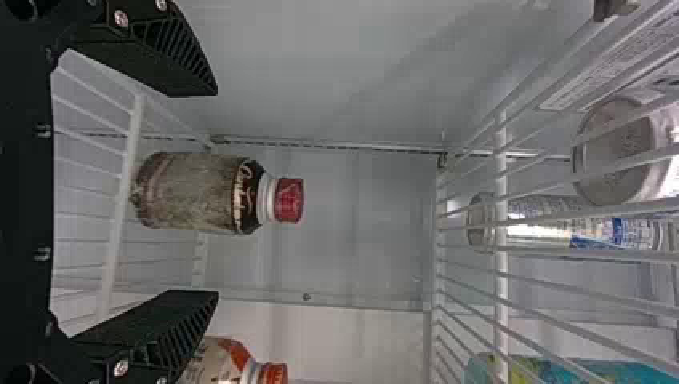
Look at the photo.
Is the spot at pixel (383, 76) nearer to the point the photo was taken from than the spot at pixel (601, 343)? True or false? false
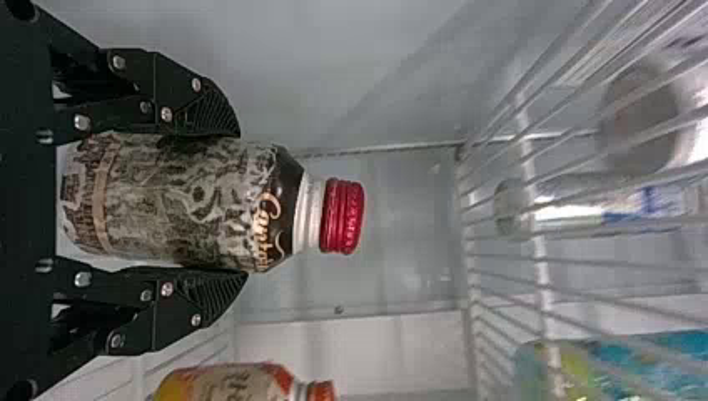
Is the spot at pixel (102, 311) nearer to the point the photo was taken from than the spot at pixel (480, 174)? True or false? true
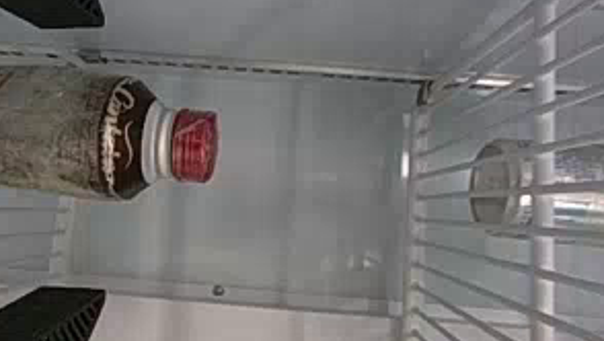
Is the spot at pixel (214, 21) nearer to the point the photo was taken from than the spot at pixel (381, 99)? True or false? true
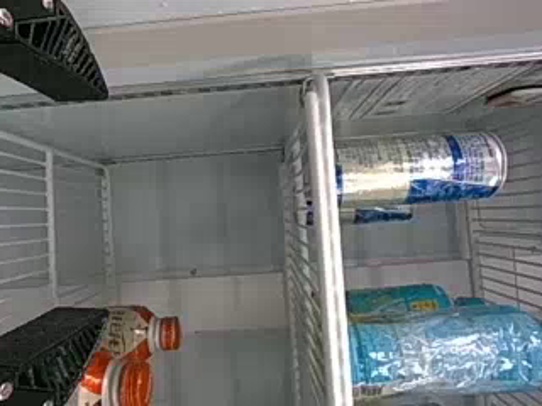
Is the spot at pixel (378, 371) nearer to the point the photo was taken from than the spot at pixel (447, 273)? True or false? true
